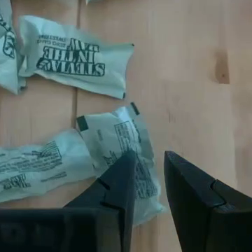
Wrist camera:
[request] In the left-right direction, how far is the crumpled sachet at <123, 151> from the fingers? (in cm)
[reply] left 1.5 centimetres
